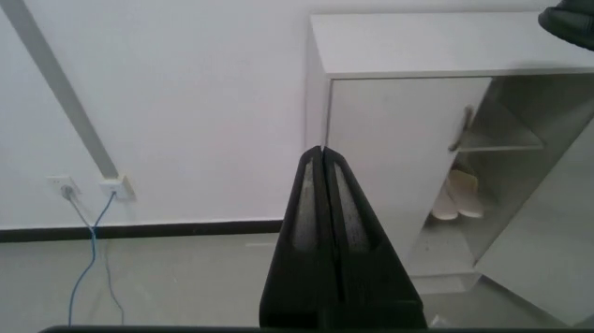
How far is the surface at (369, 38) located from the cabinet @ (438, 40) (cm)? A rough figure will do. 11
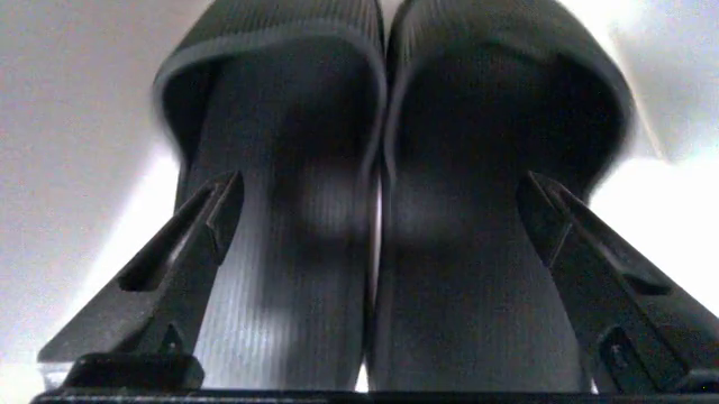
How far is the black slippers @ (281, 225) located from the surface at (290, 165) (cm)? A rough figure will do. 3
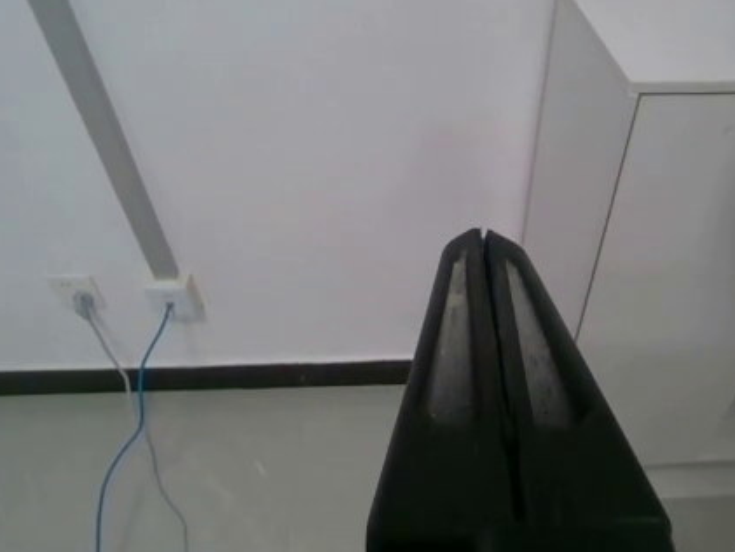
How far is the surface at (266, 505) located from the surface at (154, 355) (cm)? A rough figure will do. 34
